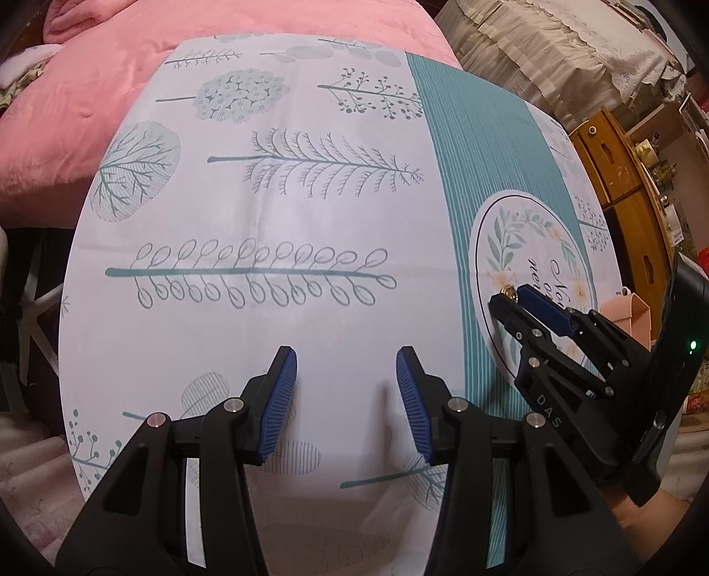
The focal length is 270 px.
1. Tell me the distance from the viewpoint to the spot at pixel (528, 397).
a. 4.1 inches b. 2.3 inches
a. 4.1 inches
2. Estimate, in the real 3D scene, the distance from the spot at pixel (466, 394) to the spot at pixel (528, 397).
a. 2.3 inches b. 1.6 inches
a. 2.3 inches
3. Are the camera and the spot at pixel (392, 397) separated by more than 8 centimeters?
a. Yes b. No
a. Yes
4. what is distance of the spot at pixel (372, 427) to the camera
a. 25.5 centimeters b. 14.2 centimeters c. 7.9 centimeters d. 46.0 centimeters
b. 14.2 centimeters
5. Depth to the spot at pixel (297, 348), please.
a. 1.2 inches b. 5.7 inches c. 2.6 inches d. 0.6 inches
b. 5.7 inches
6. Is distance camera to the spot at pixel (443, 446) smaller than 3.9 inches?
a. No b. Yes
b. Yes
